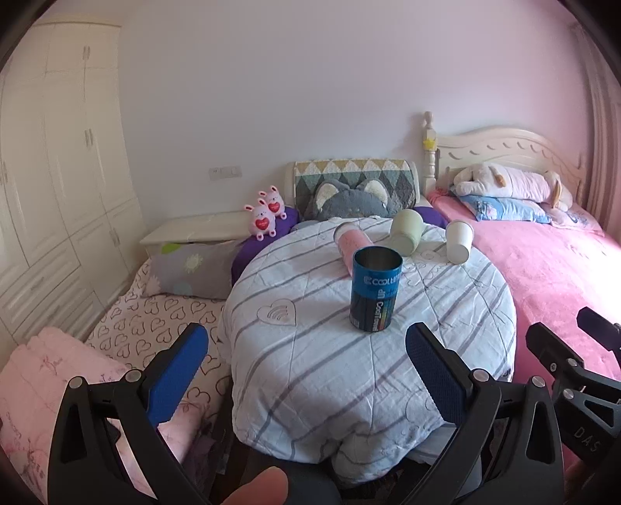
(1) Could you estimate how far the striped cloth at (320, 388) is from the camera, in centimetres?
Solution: 26.1 cm.
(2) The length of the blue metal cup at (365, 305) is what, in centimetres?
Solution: 12.3 cm.
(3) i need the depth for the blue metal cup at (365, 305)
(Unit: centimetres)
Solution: 30.5 cm.
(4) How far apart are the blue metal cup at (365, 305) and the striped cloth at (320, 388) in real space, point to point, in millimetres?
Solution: 122 mm.
